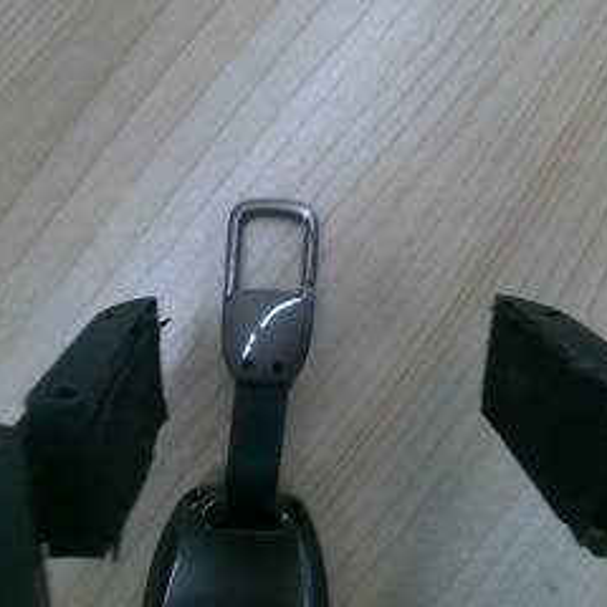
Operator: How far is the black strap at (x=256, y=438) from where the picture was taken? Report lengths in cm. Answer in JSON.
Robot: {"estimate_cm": 11.8}
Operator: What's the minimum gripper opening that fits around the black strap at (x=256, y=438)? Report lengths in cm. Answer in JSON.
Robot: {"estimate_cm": 1.1}
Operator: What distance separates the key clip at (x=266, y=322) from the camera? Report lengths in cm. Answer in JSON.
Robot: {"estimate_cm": 11.9}
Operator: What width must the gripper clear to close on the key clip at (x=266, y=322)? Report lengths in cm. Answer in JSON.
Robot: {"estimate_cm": 2.0}
